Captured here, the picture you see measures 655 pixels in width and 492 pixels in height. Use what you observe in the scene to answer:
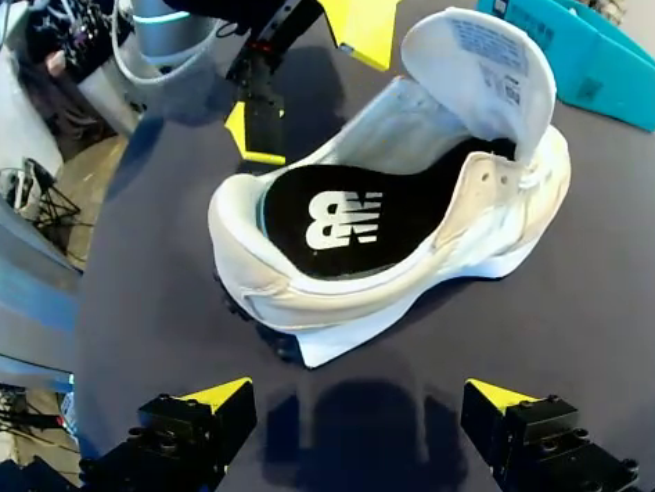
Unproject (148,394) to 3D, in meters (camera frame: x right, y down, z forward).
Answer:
(-0.153, 0.115, 0.186)

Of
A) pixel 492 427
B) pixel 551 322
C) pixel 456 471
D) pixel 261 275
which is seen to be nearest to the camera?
pixel 492 427

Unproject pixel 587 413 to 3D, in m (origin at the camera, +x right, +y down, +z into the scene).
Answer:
(0.201, 0.126, 0.129)

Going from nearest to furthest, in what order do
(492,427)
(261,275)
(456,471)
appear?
(492,427) < (261,275) < (456,471)

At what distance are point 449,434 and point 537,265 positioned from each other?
15.0 cm

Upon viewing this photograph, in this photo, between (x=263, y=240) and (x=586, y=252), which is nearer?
(x=263, y=240)

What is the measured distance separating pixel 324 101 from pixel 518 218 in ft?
0.813

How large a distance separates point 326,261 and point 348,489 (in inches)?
5.95

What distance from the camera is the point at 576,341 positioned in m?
0.157

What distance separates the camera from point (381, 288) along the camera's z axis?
0.118 metres

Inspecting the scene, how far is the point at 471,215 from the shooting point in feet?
0.375

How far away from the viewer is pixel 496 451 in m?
0.066

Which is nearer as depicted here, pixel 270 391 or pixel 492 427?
pixel 492 427

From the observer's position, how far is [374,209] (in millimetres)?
151

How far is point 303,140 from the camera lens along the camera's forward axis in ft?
0.914

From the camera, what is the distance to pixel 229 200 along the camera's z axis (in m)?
0.108

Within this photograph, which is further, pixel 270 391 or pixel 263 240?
pixel 270 391

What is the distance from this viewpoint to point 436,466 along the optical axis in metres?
0.140

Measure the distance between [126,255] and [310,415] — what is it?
23.7 centimetres

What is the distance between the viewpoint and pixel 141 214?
0.271 meters

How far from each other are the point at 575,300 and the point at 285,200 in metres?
0.233

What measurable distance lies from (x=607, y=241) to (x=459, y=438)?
0.785 feet

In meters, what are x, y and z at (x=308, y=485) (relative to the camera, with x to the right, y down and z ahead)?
(-0.018, 0.157, 0.145)
